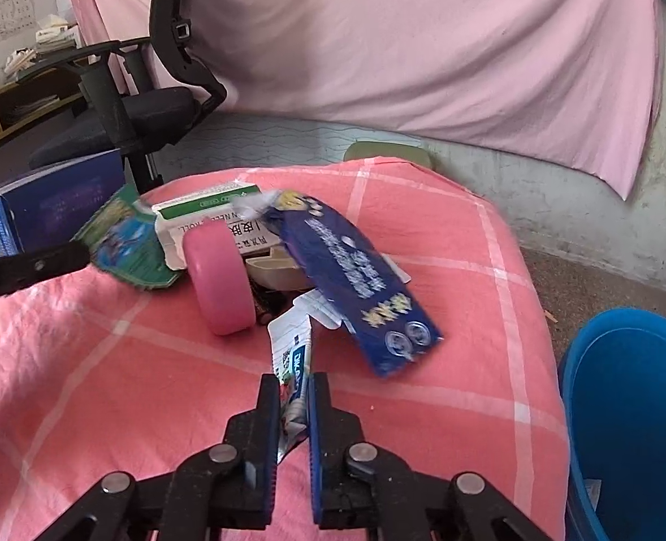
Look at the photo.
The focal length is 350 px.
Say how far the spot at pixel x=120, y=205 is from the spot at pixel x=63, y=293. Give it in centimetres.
roughly 7.6 centimetres

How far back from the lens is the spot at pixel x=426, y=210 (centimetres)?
Approximately 26.1 centimetres.

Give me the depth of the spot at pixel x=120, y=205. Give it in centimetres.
Its depth is about 20.0 centimetres.

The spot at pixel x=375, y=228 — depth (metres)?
The depth is 0.244 metres.

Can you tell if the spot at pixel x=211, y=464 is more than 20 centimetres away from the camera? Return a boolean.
False

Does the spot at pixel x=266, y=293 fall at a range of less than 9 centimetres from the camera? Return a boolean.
False

